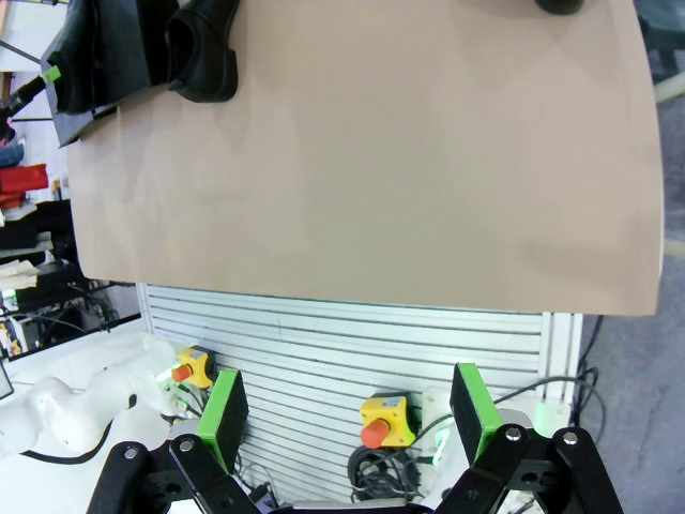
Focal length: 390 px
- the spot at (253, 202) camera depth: 53.6 cm
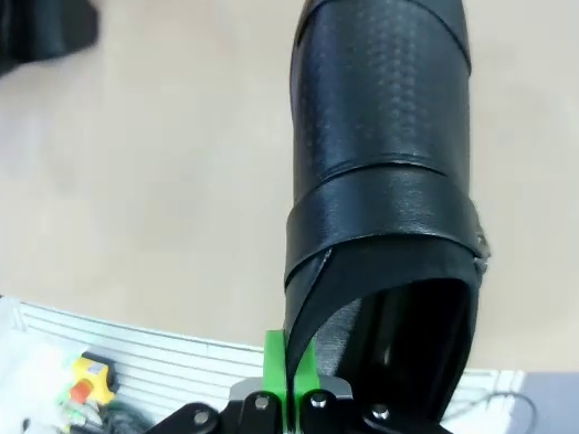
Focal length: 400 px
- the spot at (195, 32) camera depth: 36.7 cm
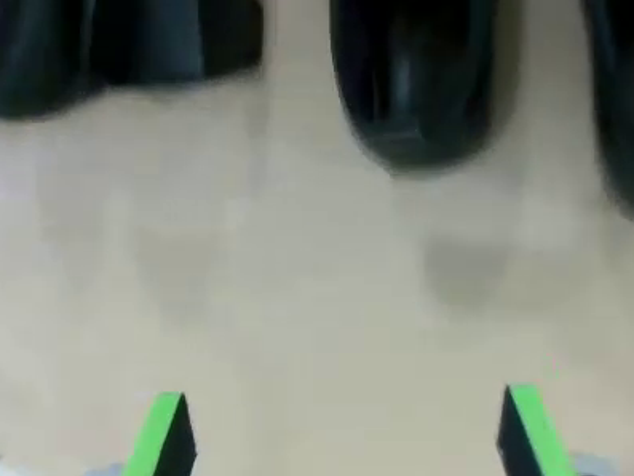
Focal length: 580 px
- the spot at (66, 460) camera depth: 47.3 cm
